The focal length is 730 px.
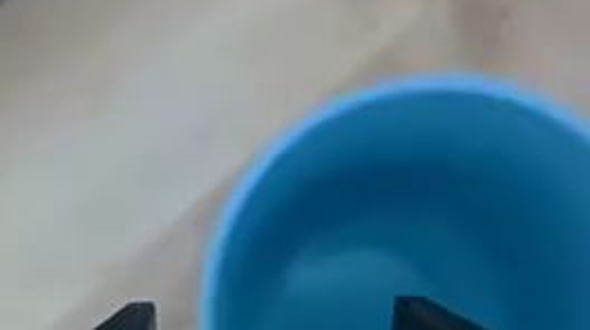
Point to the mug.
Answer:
[454,313]

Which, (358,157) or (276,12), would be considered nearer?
(358,157)

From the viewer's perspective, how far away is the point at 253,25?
0.765 feet

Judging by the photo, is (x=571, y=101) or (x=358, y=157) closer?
(x=358, y=157)

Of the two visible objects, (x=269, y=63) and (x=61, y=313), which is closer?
(x=61, y=313)

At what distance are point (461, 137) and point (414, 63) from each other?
0.078 metres

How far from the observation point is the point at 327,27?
235mm

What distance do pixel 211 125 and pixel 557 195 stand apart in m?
0.107

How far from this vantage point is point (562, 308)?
0.175 meters

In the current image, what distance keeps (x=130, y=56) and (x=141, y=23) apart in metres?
0.012

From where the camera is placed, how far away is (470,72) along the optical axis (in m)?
0.235

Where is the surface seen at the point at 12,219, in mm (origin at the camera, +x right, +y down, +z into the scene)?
(-88, 17, 215)

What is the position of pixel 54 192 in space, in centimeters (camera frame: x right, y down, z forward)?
(-7.5, 0.9, 21.8)

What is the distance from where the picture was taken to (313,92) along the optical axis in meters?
0.230

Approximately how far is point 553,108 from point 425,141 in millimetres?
35

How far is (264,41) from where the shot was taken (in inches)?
9.15

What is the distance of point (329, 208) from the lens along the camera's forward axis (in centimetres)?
20.9

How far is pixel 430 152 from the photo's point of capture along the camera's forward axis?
6.87 inches
